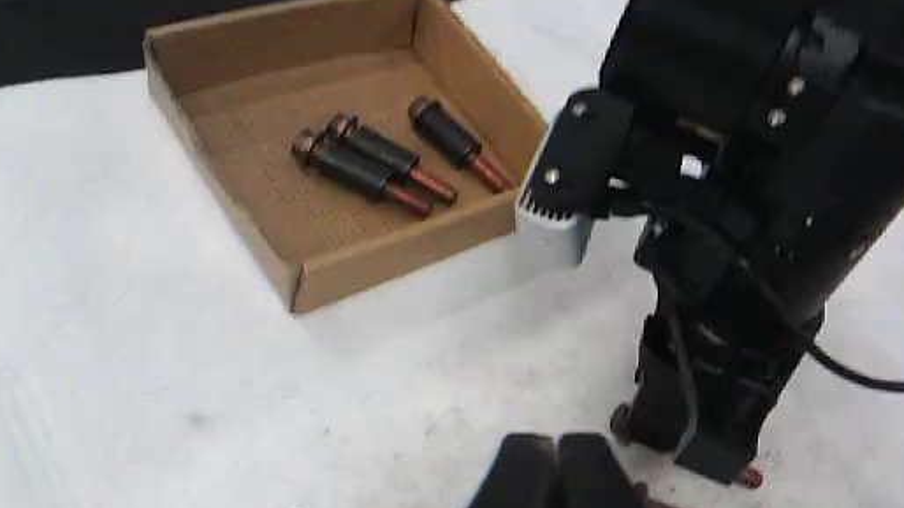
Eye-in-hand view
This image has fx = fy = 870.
I'm wondering whether the single cardboard box at (396, 266) is less wide than 9.6 inches.
[A] Yes [B] No
A
Say the depth of the single cardboard box at (396, 266).
[A] 16 inches [B] 23 inches
A
